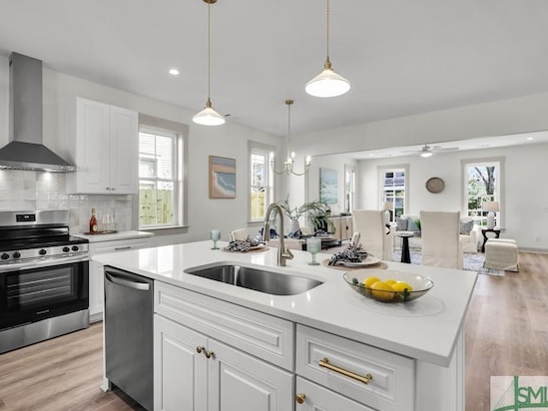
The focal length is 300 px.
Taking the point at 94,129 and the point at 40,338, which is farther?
the point at 94,129

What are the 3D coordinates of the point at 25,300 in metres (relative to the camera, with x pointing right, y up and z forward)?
(-2.16, -0.83, 2.64)

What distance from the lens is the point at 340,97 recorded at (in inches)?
164

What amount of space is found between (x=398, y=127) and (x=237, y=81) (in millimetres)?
2943

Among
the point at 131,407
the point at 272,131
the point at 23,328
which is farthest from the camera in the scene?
the point at 272,131

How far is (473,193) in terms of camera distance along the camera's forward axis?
320 inches

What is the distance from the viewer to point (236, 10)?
2.30 metres

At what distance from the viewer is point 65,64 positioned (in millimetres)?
3155

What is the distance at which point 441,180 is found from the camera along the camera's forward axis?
8449 millimetres

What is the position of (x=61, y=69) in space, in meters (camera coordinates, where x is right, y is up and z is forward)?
(-2.28, 1.46, 3.26)

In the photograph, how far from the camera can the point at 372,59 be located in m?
3.08

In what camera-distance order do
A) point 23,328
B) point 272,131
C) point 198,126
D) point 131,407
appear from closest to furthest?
point 131,407 < point 23,328 < point 198,126 < point 272,131

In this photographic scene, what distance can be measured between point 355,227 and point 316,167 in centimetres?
241

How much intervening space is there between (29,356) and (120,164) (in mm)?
2059

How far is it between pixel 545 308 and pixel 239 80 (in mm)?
4466

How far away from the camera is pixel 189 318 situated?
144 centimetres

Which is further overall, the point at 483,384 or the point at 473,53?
the point at 473,53

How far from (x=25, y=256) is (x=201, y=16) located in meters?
2.49

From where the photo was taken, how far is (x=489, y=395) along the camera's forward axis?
198cm

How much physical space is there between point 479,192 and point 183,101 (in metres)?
7.74

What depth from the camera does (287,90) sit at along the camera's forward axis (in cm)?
393

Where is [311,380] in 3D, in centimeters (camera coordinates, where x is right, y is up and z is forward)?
(13, -58, 101)

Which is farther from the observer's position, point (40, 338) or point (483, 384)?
point (40, 338)
